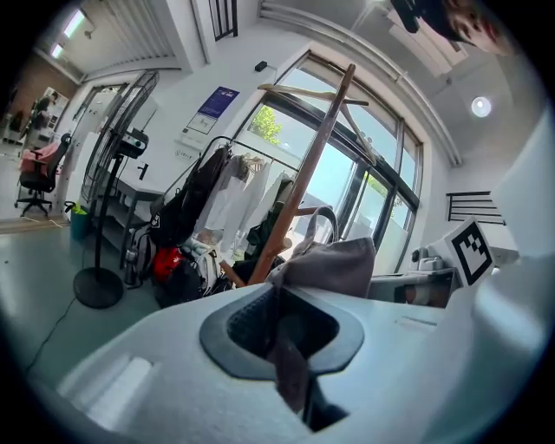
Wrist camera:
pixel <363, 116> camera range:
1.71 metres
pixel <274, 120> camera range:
1.52 metres
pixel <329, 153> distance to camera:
1.63 metres
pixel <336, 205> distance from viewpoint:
1.69 metres
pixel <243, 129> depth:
1.42 metres
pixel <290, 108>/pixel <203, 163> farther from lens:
pixel <290, 108>
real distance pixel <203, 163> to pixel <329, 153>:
1.57 metres
